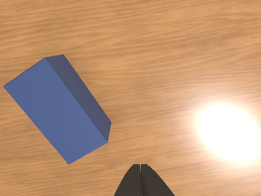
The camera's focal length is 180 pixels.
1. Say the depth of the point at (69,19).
Maybe 9.3 in.
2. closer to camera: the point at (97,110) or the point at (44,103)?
The point at (44,103).
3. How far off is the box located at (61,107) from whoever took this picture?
Close to 8.1 in.
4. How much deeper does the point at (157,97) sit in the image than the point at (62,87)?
It's 2.7 in deeper.
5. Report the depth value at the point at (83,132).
8.4 in from the camera.
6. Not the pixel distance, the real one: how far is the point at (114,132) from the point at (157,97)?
Approximately 3.3 in.
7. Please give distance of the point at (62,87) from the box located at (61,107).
Roughly 0.9 in.
